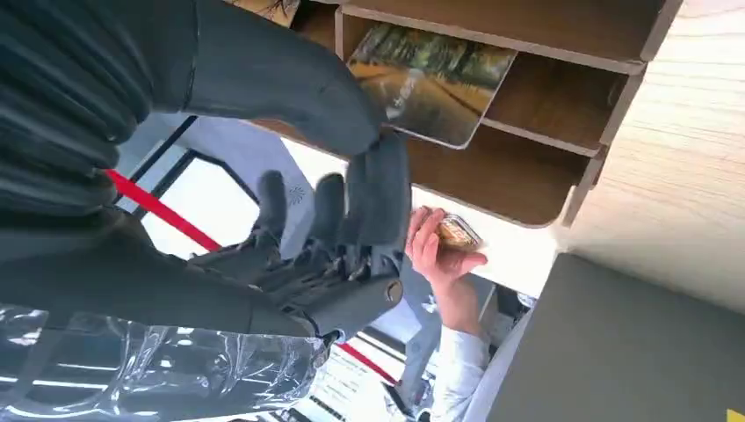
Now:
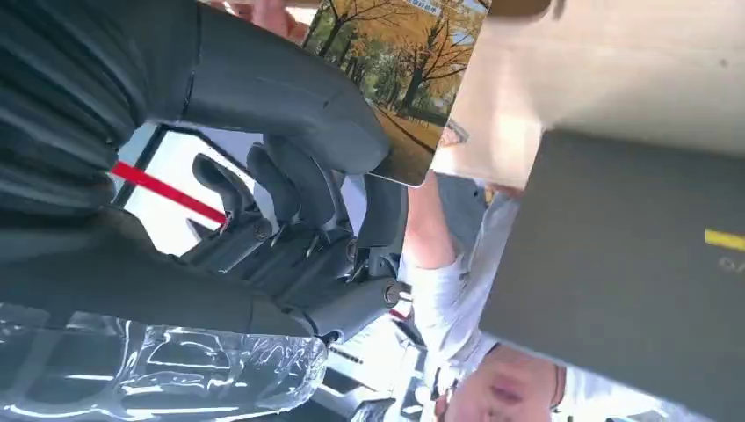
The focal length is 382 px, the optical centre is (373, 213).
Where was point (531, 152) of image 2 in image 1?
[543, 266]
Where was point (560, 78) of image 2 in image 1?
[580, 210]
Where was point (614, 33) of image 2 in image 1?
[639, 185]
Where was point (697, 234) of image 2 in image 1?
[719, 410]
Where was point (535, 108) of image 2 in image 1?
[551, 229]
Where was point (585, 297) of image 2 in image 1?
out of view
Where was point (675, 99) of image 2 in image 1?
[699, 254]
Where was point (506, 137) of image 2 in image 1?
[519, 247]
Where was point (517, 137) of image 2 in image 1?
[531, 250]
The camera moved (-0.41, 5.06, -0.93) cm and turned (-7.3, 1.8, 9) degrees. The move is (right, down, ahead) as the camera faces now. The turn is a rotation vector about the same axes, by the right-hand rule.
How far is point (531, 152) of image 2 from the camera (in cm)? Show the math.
Match in image 1: (543, 266)
Lens distortion: small
Without the rotation = (543, 266) rotated by (7.3, -1.8, -9) degrees = (530, 191)
Parallax in y = 191 − 152 = 39 px
Pixels from centre = 191 − 213 = -22 px
Depth = (focal length × move down − pixels from centre × move ahead) ÷ parallax = (382 × 5.06 − (-22) × (-0.93)) ÷ 39 = (1932.92 − 20.46) ÷ 39 = 1912.46 ÷ 39 = 49.0 cm
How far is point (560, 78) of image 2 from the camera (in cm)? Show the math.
Match in image 1: (580, 210)
Lens distortion: small
Without the rotation = (580, 210) rotated by (7.3, -1.8, -9) degrees = (561, 130)
Parallax in y = 130 − 78 = 52 px
Pixels from centre = 130 − 213 = -83 px
Depth = (focal length × move down − pixels from centre × move ahead) ÷ parallax = (382 × 5.06 − (-83) × (-0.93)) ÷ 52 = (1932.92 − 77.19) ÷ 52 = 1855.73 ÷ 52 = 35.7 cm
